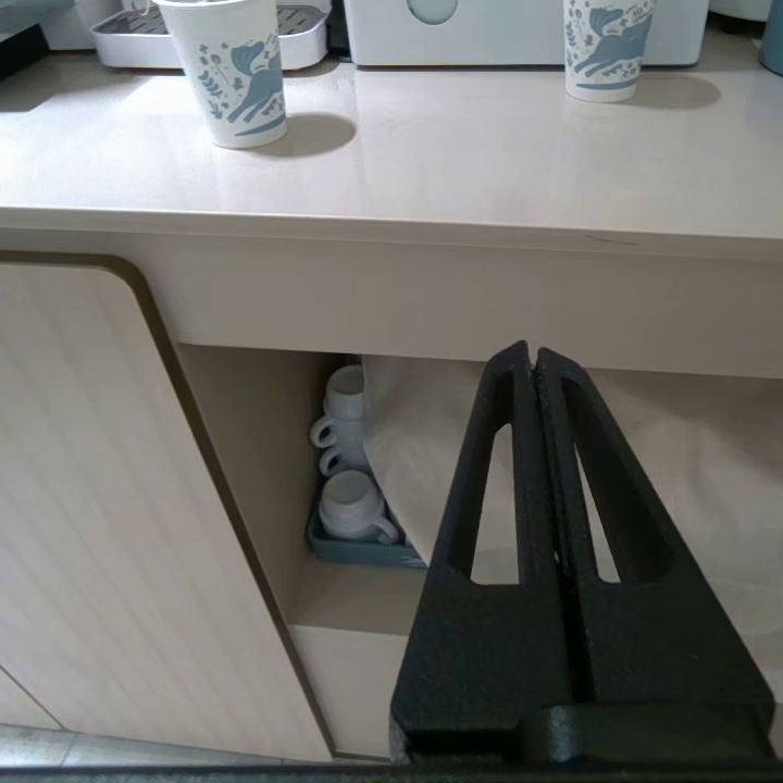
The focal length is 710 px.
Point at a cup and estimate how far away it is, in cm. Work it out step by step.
Location: (222, 30)
Endpoints: (185, 75), (280, 67)
Size in pixels = √((280 − 185)² + (75 − 67)²) = 95 px
Physical size ≈ 5.9 cm
Distance = focal length × physical size / size in pixels = 710 × 5.9 / 95 = 44.1 cm
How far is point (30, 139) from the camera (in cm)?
49.6
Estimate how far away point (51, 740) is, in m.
1.059
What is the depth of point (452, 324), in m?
0.452
